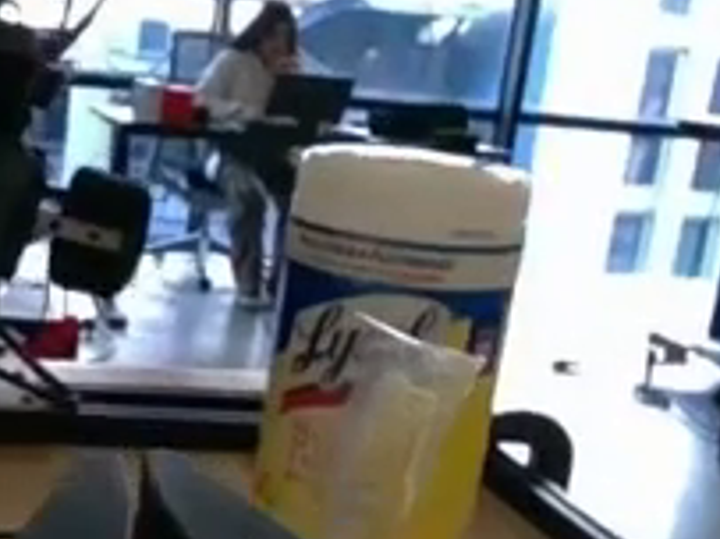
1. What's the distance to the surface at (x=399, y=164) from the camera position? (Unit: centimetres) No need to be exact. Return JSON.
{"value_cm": 53}
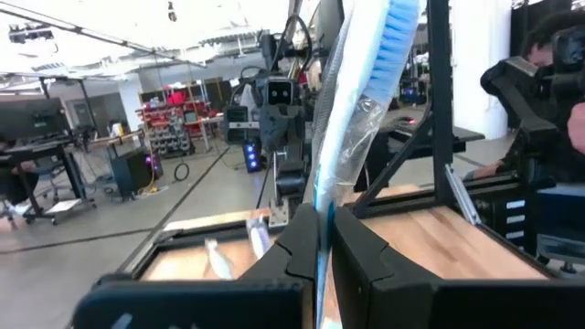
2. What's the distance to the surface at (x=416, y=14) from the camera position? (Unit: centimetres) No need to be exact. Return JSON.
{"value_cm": 9}
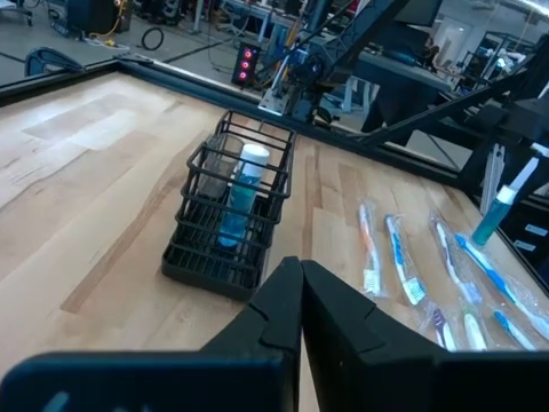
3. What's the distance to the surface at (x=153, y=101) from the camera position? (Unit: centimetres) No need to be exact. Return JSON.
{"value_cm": 65}
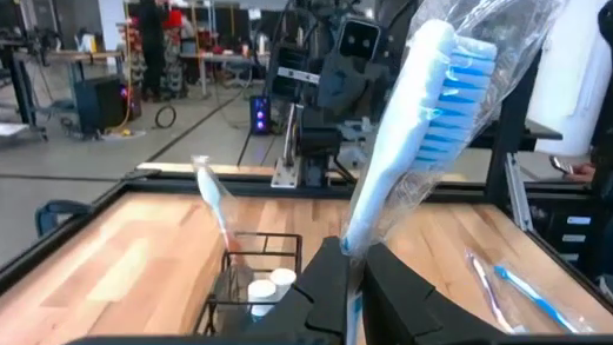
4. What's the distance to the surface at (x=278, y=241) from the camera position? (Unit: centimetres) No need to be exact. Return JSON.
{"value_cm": 58}
